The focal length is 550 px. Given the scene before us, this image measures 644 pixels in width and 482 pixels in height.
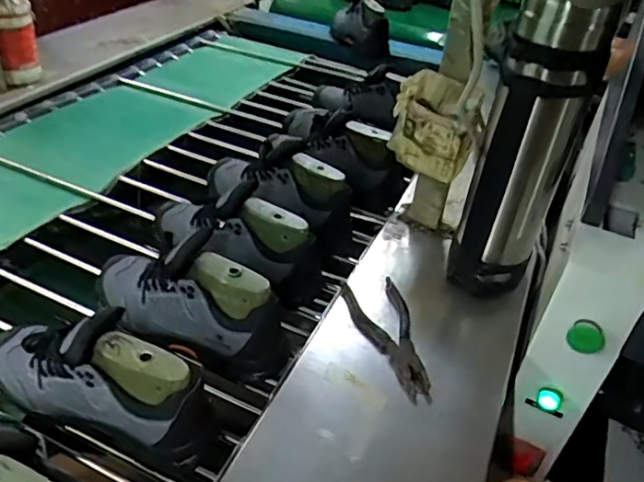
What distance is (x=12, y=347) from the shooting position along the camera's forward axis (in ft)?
2.00

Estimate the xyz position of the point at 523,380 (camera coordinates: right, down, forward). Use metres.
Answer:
(0.274, 0.190, 0.745)

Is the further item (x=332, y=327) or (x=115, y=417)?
(x=332, y=327)

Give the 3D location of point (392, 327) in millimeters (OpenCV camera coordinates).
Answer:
(96, 118, 755)

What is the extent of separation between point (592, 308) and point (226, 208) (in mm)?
475

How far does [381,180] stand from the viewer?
1.02 meters

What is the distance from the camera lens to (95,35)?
1.49m

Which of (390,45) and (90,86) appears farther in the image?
(390,45)

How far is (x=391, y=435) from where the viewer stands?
0.59 m

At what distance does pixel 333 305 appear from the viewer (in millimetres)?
773

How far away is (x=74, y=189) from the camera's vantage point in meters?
1.00

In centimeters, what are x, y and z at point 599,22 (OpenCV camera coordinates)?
(29.4, -23.2, 58.1)

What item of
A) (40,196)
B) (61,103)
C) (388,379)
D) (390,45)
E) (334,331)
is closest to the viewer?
(388,379)

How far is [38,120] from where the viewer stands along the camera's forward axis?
48.43 inches

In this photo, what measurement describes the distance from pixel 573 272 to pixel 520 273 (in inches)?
8.17

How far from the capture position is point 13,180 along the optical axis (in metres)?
1.00

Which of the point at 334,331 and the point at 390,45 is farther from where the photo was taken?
the point at 390,45

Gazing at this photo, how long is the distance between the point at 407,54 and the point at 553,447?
129.1 centimetres

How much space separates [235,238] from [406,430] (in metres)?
0.34

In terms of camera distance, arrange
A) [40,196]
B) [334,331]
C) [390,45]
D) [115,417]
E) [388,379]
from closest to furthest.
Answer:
1. [115,417]
2. [388,379]
3. [334,331]
4. [40,196]
5. [390,45]

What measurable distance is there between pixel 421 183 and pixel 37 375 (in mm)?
586

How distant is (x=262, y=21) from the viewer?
200.1 centimetres

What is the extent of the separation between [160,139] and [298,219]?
649 mm
